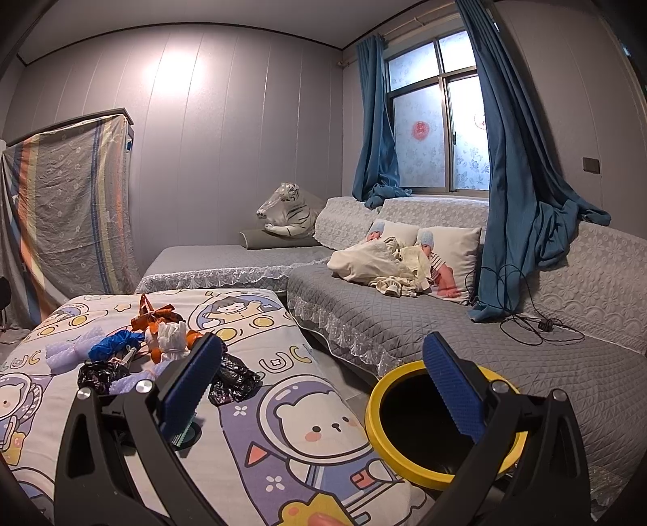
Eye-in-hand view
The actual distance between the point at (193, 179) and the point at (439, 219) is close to 206 centimetres.
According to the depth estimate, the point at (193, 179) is 197 centimetres from the camera.
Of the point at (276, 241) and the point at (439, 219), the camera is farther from the point at (276, 241).
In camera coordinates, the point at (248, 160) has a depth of 220 centimetres.
